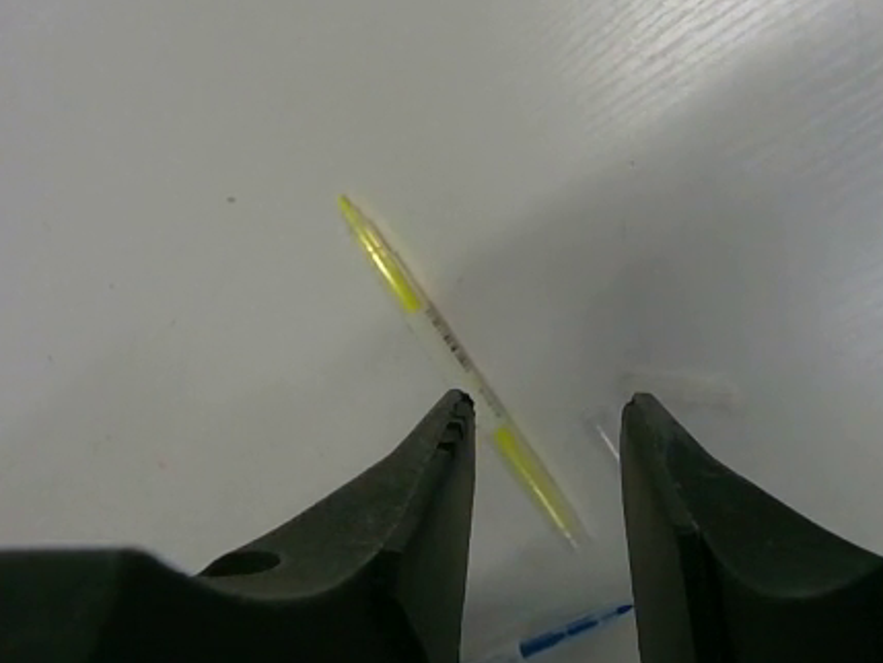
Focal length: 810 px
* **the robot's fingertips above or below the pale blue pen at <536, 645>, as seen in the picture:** above
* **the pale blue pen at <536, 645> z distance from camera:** 29.5 cm
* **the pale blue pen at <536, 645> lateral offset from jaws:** 0.6 cm to the left
